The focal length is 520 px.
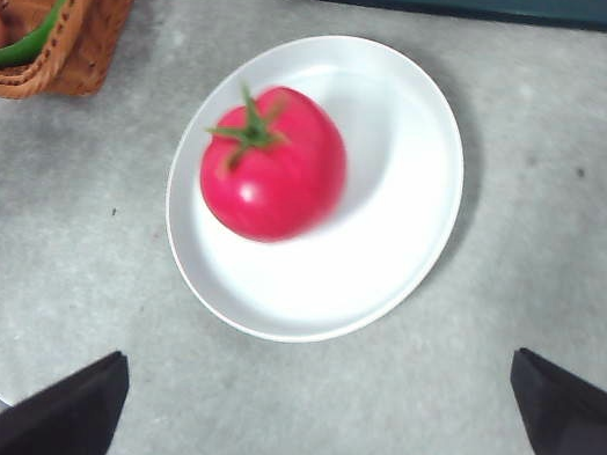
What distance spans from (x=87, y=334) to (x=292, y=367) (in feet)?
0.507

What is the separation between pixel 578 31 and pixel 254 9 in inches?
8.40

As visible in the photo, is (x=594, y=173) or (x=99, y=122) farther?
(x=99, y=122)

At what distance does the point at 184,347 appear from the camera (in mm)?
331

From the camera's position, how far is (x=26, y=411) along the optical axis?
0.306 ft

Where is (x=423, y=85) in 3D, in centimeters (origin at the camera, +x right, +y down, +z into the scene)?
(6.8, -8.1, 29.8)

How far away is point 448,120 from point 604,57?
8.7 centimetres

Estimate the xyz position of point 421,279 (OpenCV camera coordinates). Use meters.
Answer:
(0.061, 0.027, 0.268)

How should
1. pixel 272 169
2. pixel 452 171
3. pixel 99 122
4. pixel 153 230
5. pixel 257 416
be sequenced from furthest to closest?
pixel 99 122, pixel 153 230, pixel 257 416, pixel 452 171, pixel 272 169

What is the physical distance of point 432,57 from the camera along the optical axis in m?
0.316

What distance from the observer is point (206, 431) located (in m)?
0.310

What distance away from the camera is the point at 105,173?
39.4 cm

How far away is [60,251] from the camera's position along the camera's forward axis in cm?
39.1

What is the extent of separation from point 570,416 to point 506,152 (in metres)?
0.213

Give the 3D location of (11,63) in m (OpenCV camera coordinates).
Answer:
(-0.214, -0.121, 0.395)

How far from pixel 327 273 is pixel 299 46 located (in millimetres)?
146

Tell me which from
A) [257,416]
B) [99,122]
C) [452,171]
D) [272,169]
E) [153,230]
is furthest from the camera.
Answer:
[99,122]

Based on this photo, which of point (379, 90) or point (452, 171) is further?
point (379, 90)

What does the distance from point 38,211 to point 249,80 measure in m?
0.198

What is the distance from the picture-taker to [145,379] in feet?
1.101

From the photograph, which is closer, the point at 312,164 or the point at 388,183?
the point at 312,164

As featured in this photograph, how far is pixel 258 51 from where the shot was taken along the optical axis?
1.208ft

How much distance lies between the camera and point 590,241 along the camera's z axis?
25.7 centimetres
